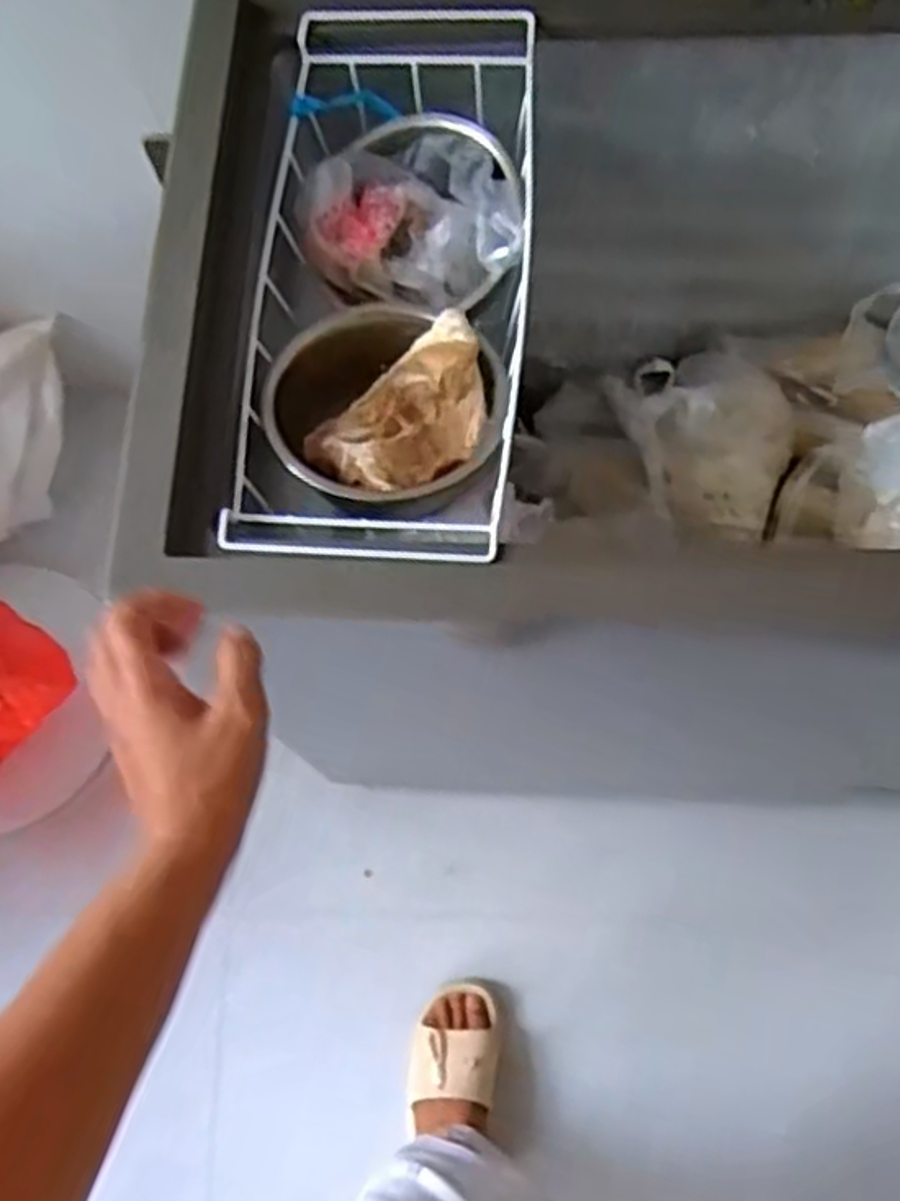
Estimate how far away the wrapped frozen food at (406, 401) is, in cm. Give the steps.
Opposite edges: (322, 472), (475, 332)
Actual span: about 15.0 cm
Span in the image = sqrt((475 - 322)^2 + (472 - 332)^2) = 207 px
Focal length: about 1020 px
Distance = focal length * actual span / span in the image = 1020 * 15.0 / 207 = 73.9 cm
